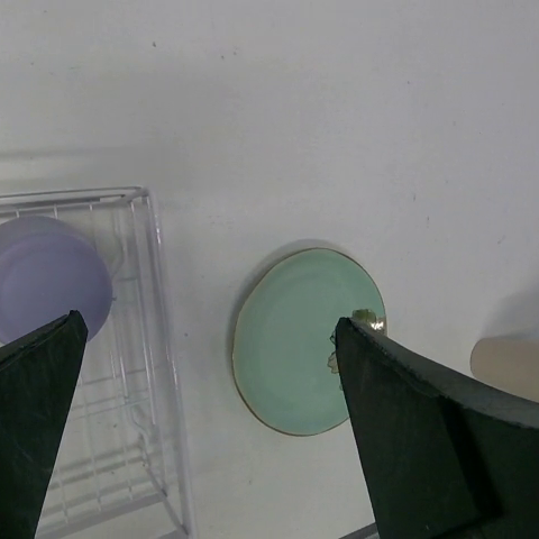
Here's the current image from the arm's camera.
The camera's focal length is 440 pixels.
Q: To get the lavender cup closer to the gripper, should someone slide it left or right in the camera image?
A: Right
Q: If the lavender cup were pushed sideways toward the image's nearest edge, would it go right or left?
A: Left
